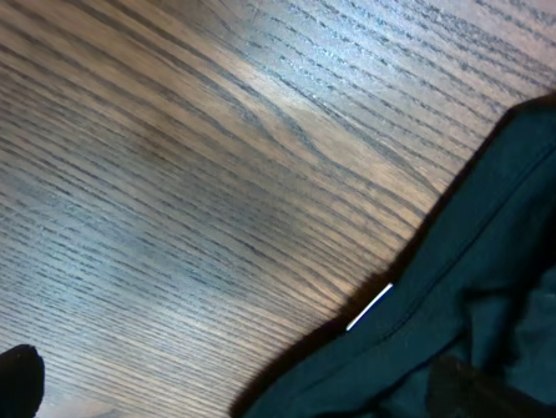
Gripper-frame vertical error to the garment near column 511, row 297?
2.5 cm down
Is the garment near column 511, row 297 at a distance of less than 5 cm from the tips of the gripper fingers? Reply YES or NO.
NO
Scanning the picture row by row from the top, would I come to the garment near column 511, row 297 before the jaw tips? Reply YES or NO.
YES
